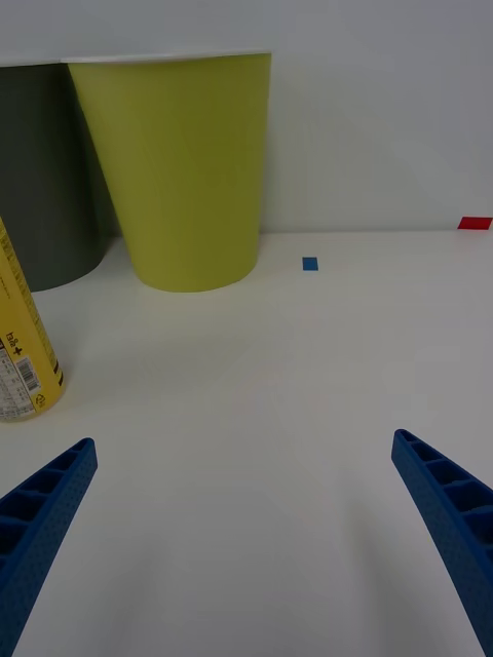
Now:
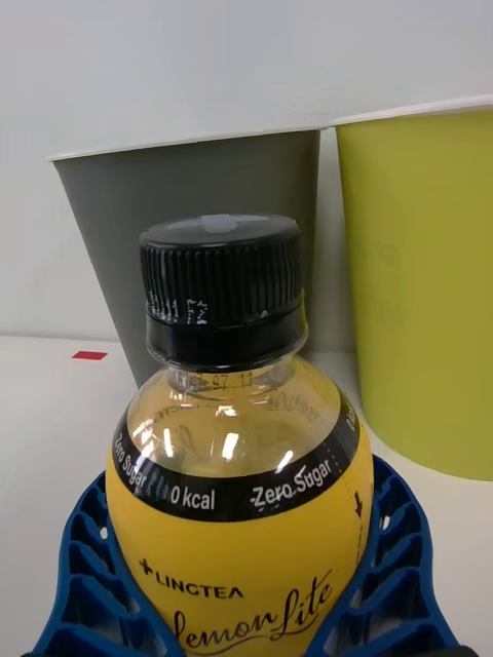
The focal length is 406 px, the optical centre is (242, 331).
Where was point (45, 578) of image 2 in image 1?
out of view
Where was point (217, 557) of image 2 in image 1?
out of view
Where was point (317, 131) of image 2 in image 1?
[61, 67]
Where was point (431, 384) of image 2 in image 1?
[146, 234]
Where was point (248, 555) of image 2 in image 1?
out of view
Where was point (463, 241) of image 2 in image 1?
[132, 142]
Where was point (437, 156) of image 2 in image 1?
[105, 92]
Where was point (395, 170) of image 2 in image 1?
[92, 99]
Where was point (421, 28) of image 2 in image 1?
out of view
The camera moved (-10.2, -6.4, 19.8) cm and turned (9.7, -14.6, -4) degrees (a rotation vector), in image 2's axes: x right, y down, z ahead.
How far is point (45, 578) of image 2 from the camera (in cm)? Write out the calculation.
In image 1: out of view, so can't triangulate
Depth by eye ≈ 23.7 cm
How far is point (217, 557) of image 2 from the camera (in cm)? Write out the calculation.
In image 1: out of view, so can't triangulate
Depth by eye ≈ 8.0 cm
